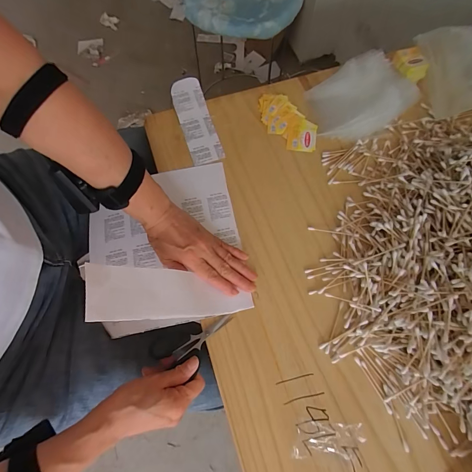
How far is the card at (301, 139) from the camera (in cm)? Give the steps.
Endpoints: (287, 141), (316, 141)
Physical size ≈ 4.9 cm
Size in pixels = 316 - 287 = 29 px
Focal length ≈ 300 px
Depth = focal length × physical size / size in pixels = 300 × 4.9 / 29 = 50.7 cm
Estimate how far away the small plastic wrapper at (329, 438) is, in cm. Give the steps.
Endpoints: (296, 436), (366, 440)
Physical size ≈ 8.1 cm
Size in pixels = √((366 - 296)² + (440 - 436)²) = 70 px
Depth = focal length × physical size / size in pixels = 300 × 8.1 / 70 = 34.7 cm
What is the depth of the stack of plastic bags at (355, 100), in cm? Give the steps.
Endpoints: (317, 133), (398, 72)
Physical size ≈ 16.9 cm
Size in pixels = √((398 - 317)² + (133 - 72)²) = 101 px
Depth = focal length × physical size / size in pixels = 300 × 16.9 / 101 = 50.2 cm
